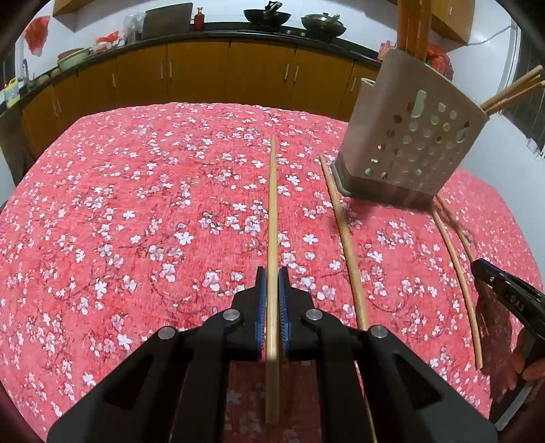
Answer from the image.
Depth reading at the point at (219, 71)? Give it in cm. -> The distance between the lens and the point at (219, 71) is 97.5 cm.
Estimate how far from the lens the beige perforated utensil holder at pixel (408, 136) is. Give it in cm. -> Seen from the camera, the beige perforated utensil holder at pixel (408, 136) lies at a depth of 13.8 cm.
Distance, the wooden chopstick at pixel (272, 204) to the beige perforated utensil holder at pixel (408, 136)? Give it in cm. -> From the wooden chopstick at pixel (272, 204) to the beige perforated utensil holder at pixel (408, 136) it is 13.1 cm.
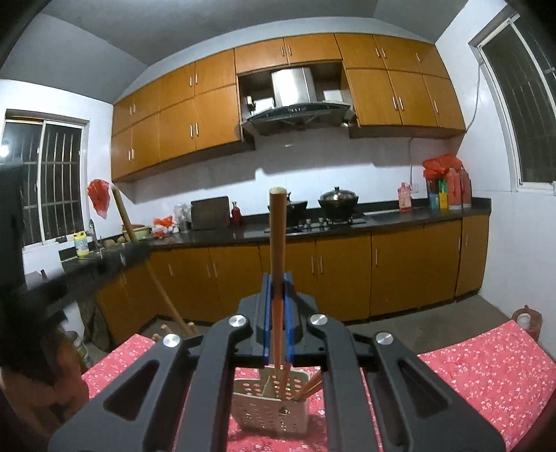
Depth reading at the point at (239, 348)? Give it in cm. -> The distance between the lens and the point at (239, 348) is 6.7 cm.
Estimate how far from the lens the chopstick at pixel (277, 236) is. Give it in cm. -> Seen from the camera, the chopstick at pixel (277, 236) lies at a depth of 9.3 cm.
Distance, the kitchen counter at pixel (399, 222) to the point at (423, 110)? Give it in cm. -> From the kitchen counter at pixel (399, 222) to the point at (423, 110) it is 101.7 cm.
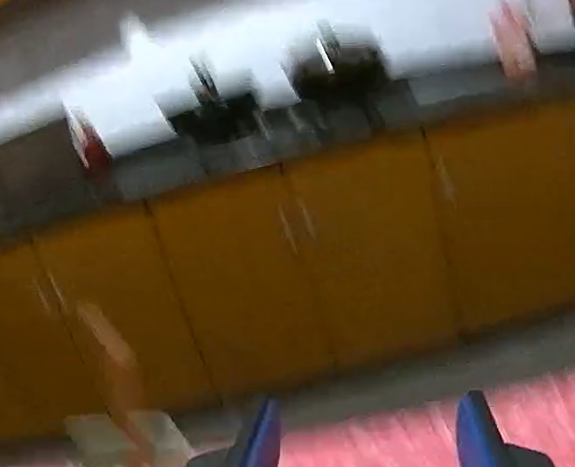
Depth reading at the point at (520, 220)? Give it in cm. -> The distance between the lens and the point at (520, 220) is 140.6 cm.
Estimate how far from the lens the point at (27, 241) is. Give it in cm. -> Seen from the camera, the point at (27, 241) lies at a depth of 144.0 cm.
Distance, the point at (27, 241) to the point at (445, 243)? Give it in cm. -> From the point at (27, 241) to the point at (445, 243) it is 119.0 cm.
